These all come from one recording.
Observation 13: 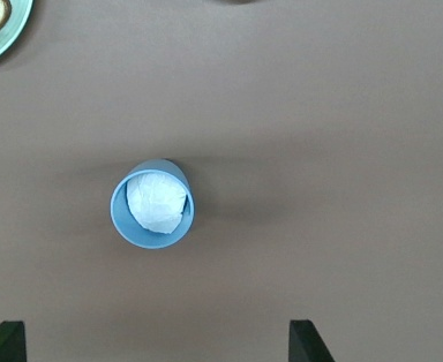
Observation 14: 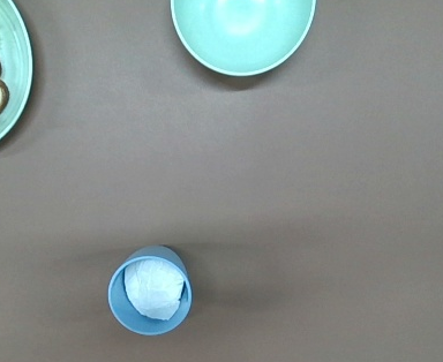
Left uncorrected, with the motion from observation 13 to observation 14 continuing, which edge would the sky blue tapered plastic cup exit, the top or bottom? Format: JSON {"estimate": "bottom"}
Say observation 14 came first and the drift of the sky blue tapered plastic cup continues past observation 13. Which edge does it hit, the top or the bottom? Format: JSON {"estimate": "the top"}
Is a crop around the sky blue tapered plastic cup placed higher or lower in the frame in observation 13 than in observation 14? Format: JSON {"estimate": "higher"}
